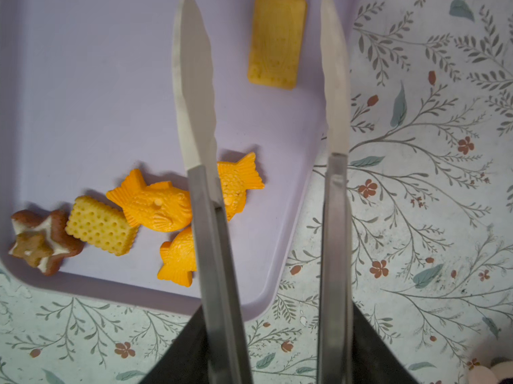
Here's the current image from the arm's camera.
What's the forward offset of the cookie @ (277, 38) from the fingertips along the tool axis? Roughly 4.8 in
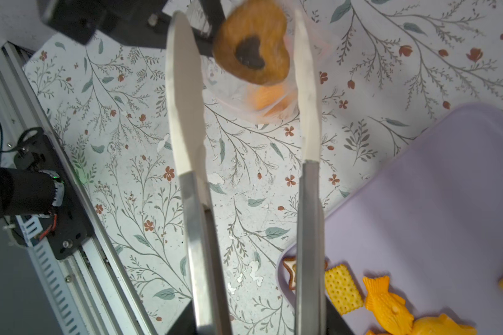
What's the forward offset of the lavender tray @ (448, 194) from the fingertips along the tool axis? Roughly 5.8 in
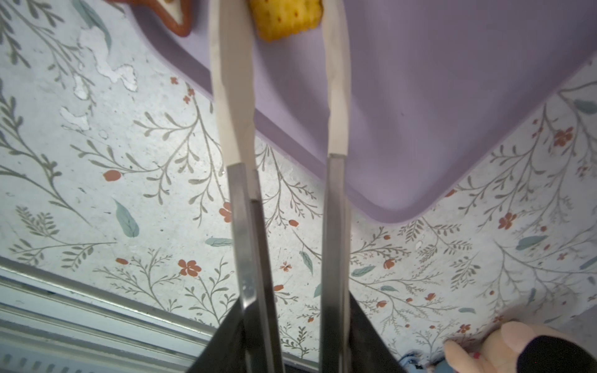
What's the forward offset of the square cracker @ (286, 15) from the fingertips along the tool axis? Roughly 2.4 in
